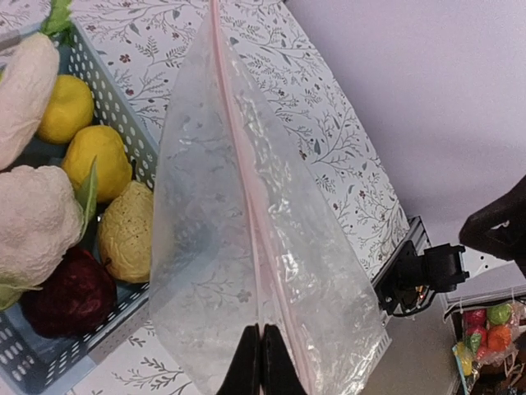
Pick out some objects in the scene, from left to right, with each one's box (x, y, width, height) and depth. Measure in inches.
1. white cauliflower: [0, 165, 83, 122], 5.8 in
2. dark red onion: [20, 247, 97, 91], 6.6 in
3. yellow lemon: [37, 75, 57, 69], 8.4 in
4. yellow lemon: [62, 126, 70, 76], 8.7 in
5. yellow lemon: [98, 181, 56, 102], 8.0 in

